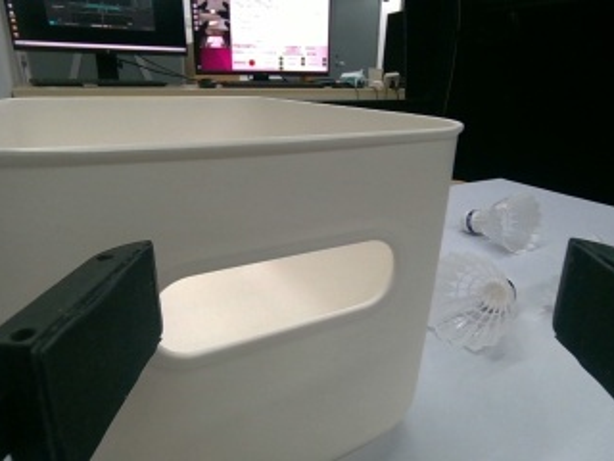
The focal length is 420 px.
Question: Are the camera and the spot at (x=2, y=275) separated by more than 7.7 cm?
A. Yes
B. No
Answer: A.

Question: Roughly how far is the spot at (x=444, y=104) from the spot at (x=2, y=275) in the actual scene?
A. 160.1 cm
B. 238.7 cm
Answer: A.

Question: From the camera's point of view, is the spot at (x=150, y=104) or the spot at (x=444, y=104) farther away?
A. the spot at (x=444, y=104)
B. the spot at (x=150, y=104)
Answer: A.

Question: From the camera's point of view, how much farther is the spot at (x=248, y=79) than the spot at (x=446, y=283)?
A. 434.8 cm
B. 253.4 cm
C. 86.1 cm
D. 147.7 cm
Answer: D.

